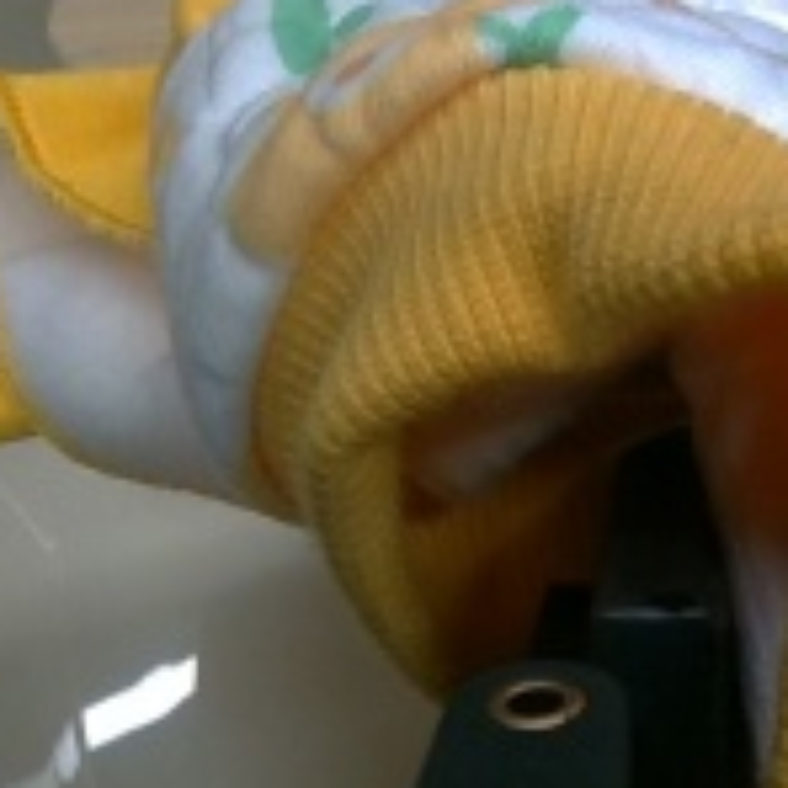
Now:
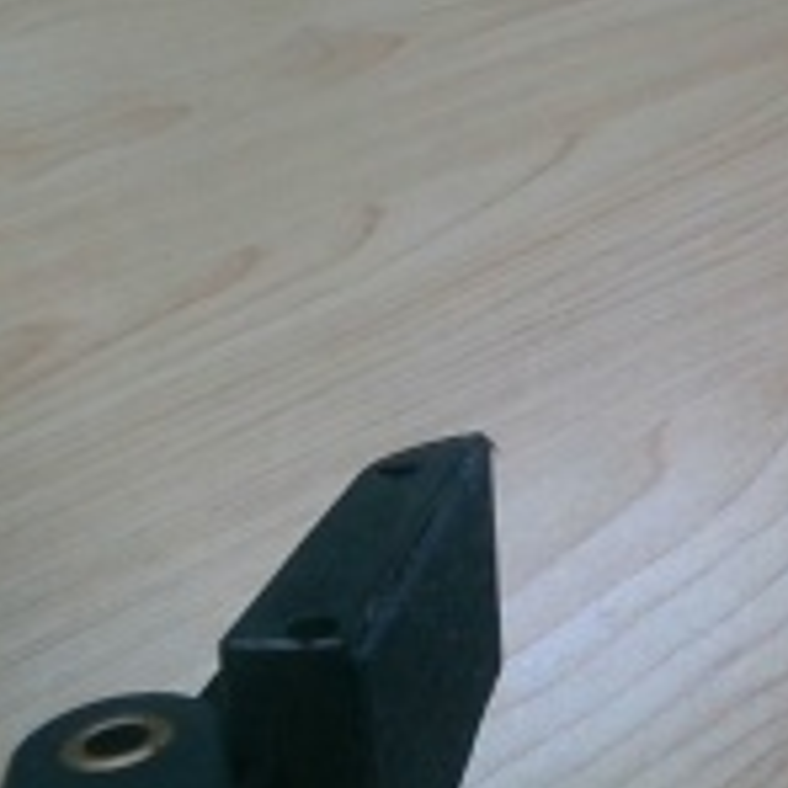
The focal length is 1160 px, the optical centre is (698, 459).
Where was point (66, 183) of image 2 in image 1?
out of view
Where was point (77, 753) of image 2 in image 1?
on the gripper
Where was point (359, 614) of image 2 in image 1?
on the gripper
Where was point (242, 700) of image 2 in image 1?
on the gripper
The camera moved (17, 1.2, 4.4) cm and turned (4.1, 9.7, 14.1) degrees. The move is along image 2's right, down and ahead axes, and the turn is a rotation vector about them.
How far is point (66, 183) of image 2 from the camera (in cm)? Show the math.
Match in image 1: out of view, so can't triangulate
Depth by eye ≈ 28.0 cm
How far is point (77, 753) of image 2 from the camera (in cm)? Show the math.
Match in image 1: it moves with the camera, so can't triangulate
Depth by eye ≈ 6.6 cm
